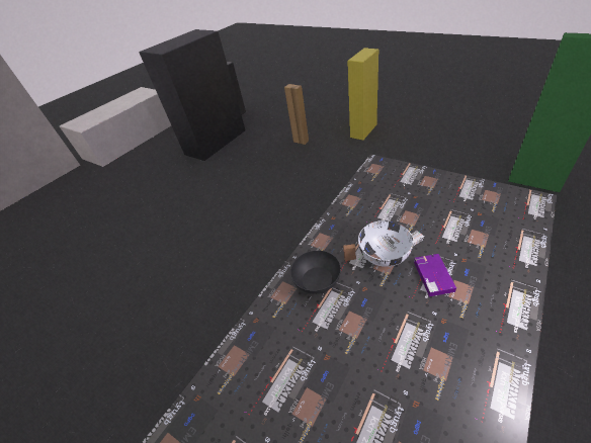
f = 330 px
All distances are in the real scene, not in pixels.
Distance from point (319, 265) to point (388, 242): 8.9 inches
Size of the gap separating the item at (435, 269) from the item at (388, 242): 0.9 inches
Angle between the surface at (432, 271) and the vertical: 90°
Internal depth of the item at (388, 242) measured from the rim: 2.6 inches
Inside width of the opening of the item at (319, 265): 5.4 inches
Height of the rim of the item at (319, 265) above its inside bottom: 1.8 inches
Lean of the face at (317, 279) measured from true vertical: 90°
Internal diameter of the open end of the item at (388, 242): 5.9 inches
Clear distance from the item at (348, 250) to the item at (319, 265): 1.3 inches
